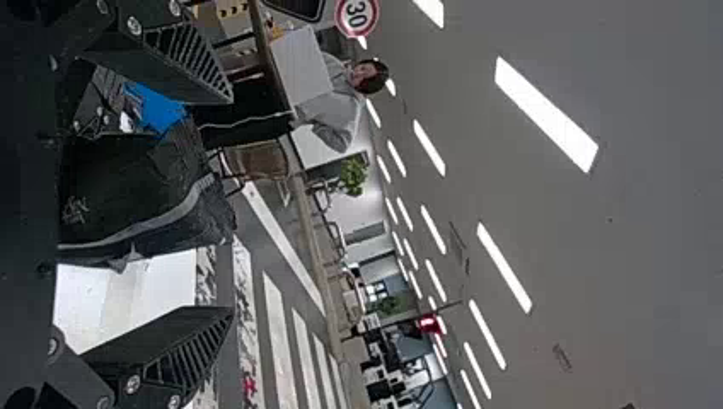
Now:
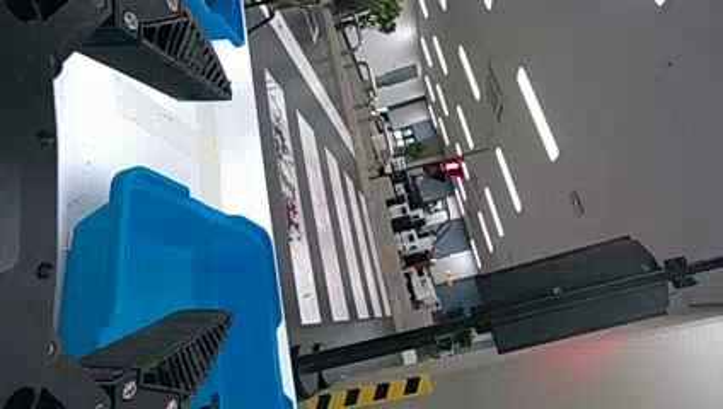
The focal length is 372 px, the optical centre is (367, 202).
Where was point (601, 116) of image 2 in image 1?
[563, 267]
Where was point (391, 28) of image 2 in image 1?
[358, 192]
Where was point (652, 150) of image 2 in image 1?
[621, 299]
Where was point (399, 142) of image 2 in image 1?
[372, 297]
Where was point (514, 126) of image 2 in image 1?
[482, 278]
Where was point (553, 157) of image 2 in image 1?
[527, 309]
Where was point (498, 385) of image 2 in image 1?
out of view
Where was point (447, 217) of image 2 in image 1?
[428, 378]
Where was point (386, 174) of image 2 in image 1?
[359, 334]
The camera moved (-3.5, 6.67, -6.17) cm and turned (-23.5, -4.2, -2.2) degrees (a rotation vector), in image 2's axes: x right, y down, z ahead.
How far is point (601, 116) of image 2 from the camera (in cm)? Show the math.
In image 1: (563, 267)
Lens distortion: small
Corrected for the turn = (563, 267) rotated by (23.5, 4.2, 2.2) degrees = (602, 120)
Parallax in y = 120 − 116 = 4 px, too small to triangulate
Depth by eye ≈ 320.9 cm
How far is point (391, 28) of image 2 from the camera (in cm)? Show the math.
In image 1: (358, 192)
Lens distortion: small
Corrected for the turn = (358, 192) rotated by (23.5, 4.2, 2.2) degrees = (390, 28)
Parallax in x = 390 − 391 = -1 px, too small to triangulate
Depth by eye ≈ 734.5 cm
